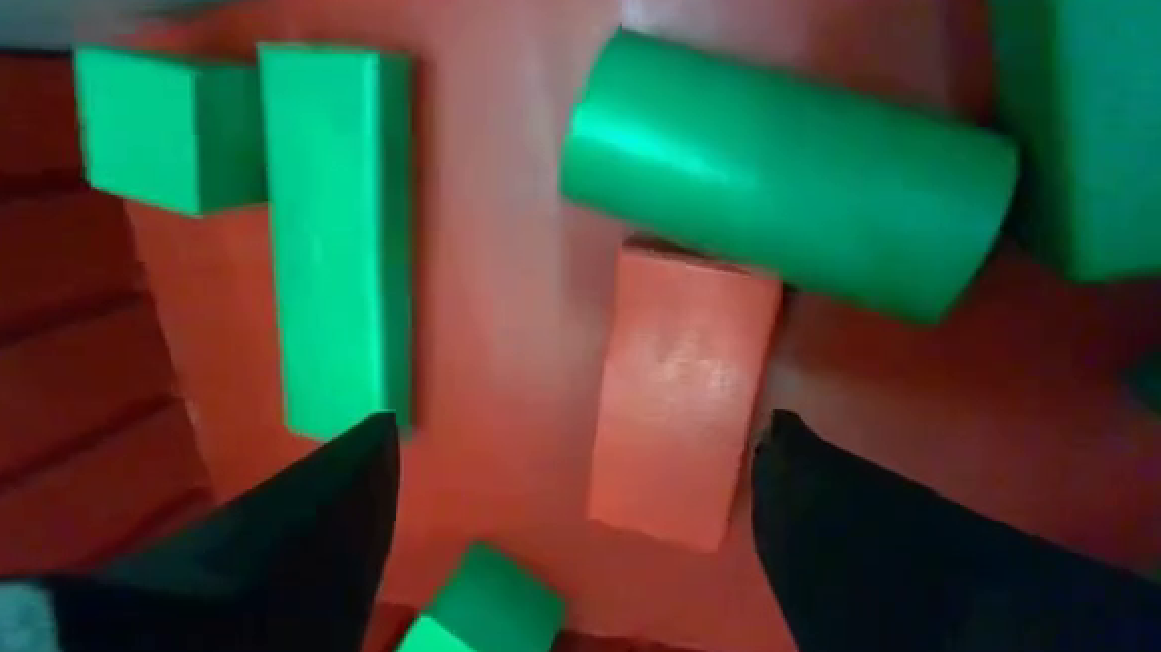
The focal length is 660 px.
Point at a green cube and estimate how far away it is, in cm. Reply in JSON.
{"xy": [163, 123], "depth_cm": 14.0}
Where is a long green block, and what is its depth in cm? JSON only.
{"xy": [335, 236], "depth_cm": 14.3}
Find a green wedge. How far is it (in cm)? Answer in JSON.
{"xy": [475, 618], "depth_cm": 15.8}
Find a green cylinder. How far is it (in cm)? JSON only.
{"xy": [789, 166], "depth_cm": 9.5}
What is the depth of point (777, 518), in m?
0.09
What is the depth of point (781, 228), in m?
0.10
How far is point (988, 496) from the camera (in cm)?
12.4
